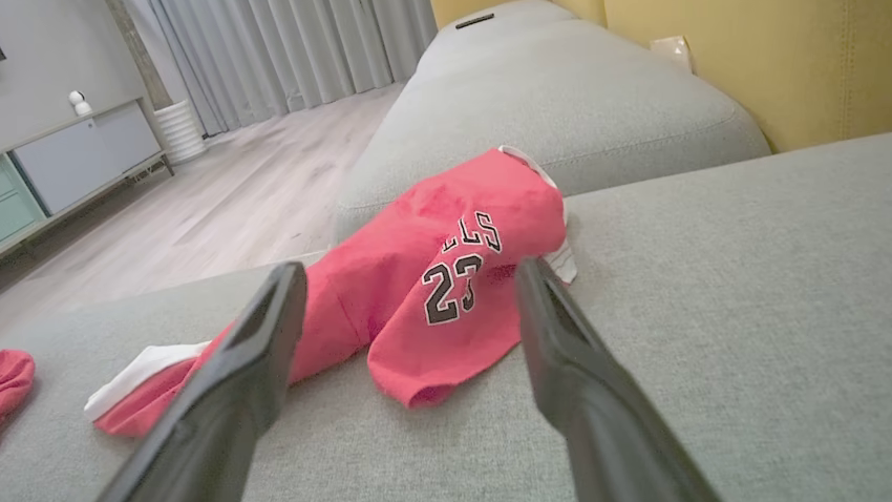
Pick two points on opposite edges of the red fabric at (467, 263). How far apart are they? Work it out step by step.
True size: about 15.9 cm
Edge pixels: (337, 363), (559, 193)
Size in pixels = sqrt((559 - 337)^2 + (363 - 193)^2) = 280 px
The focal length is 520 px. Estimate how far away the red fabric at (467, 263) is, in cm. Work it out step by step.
Depth = focal length * true size / size in pixels = 520 * 15.9 / 280 = 29.5 cm
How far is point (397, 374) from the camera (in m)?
0.243
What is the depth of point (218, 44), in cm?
385.0
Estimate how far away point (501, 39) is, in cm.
142.8
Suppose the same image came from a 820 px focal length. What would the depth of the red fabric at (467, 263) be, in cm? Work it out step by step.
Depth = focal length * true size / size in pixels = 820 * 15.9 / 280 = 46.6 cm
